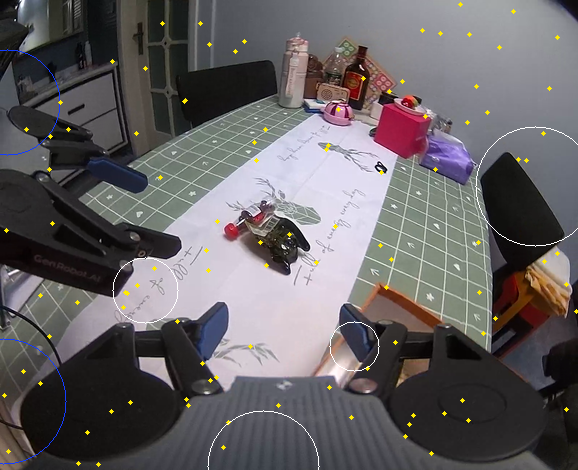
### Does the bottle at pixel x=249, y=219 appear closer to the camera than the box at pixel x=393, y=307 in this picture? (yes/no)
no

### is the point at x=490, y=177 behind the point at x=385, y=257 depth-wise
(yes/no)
yes

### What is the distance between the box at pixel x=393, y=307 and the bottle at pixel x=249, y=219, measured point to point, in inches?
approximately 9.5 inches

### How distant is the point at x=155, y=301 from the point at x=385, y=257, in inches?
approximately 13.3 inches

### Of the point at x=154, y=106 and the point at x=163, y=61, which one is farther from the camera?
the point at x=154, y=106

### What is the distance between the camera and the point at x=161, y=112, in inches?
approximately 64.2 inches

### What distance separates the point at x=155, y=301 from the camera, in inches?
approximately 12.3 inches

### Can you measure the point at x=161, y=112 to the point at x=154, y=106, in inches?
approximately 3.6 inches

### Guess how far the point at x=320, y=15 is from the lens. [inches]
approximately 28.8 inches

